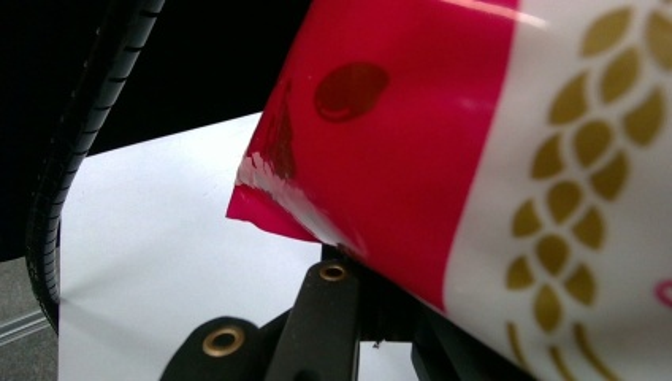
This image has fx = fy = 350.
how far between the spot at column 403, row 253 and the bag seen at column 493, row 159
A. 79 mm
B. 43 mm
C. 23 mm
C

Can you tell how far the bag seen at column 493, row 159 is from the camera?
A. 105 mm
B. 52 mm
C. 211 mm
B

Judging by depth only, is the spot at column 94, row 267 nearer to the viewer than the spot at column 48, row 361?
A. Yes
B. No
A

For this image, is the camera closer to the spot at column 72, row 330 or not, when compared with the spot at column 403, row 253?
A. Yes
B. No
B

